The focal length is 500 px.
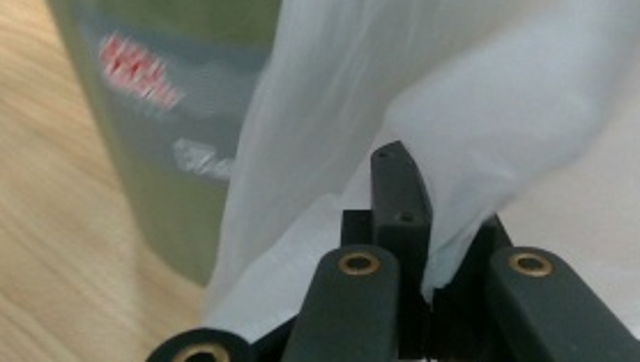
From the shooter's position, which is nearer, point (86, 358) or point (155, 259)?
point (86, 358)

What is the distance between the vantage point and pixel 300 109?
0.462ft

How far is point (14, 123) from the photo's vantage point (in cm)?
30.4

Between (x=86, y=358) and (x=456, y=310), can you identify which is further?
(x=86, y=358)

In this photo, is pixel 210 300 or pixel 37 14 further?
pixel 37 14

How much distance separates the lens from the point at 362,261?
75 millimetres

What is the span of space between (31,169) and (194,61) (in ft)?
0.60

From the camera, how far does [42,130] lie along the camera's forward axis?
0.30 meters

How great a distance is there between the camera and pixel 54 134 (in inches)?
11.67

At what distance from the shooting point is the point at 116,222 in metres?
0.25

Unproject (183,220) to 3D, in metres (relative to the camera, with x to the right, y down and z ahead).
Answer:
(-0.051, 0.015, 0.195)

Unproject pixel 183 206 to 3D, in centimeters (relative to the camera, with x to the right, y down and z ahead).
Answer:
(-4.9, 0.9, 18.8)

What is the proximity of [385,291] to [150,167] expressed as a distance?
0.438ft

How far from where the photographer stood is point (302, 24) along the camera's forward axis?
12.4 cm

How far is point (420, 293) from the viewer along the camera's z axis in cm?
8.2

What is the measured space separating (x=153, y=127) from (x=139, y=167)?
0.092 ft

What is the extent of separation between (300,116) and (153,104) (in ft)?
0.15
